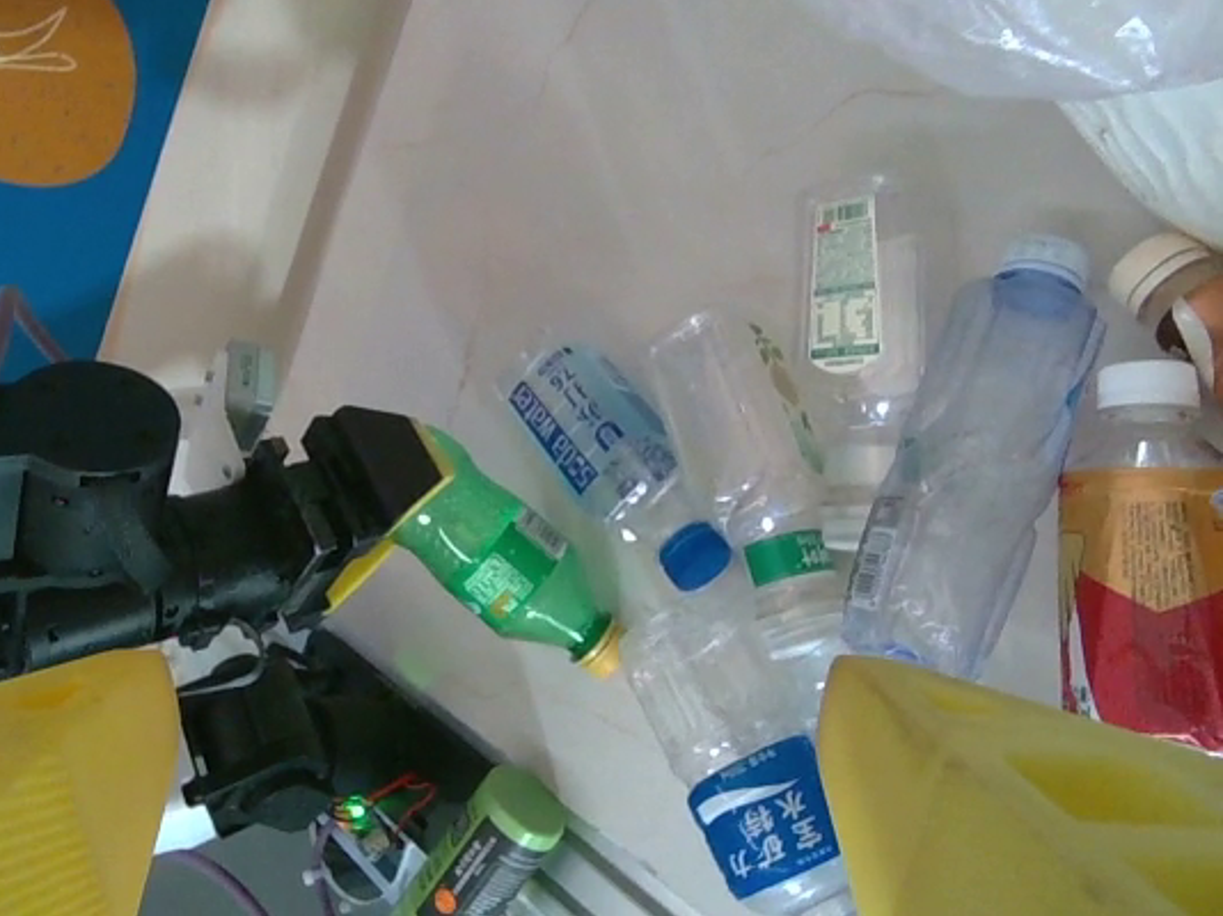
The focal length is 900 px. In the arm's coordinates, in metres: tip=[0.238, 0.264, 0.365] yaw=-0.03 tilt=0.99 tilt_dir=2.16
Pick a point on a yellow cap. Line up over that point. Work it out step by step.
Yellow cap: pixel (601, 644)
Where the gripper would land: (1064, 659)
Offset right in the picture ≈ -0.209 m
Offset up in the picture ≈ 0.004 m
Picture right, in the arm's axes = (cos(yaw), sin(yaw)) = (cos(-0.03), sin(-0.03)) = (1.000, -0.030)
Picture up, in the arm's axes = (-sin(yaw), cos(yaw)) = (0.030, 1.000)
Move = offset right × picture right + offset up × picture up = -0.209 × (1.000, -0.030) + 0.004 × (0.030, 1.000) = (-0.209, 0.010) m
New position = tip + move = (0.238, 0.264) + (-0.209, 0.010) = (0.029, 0.274) m
Distance to move = √((-0.209)² + 0.010²) = 0.209 m
Lined up before moving (within 0.02 m)? 0.209 ≥ 0.02, so no
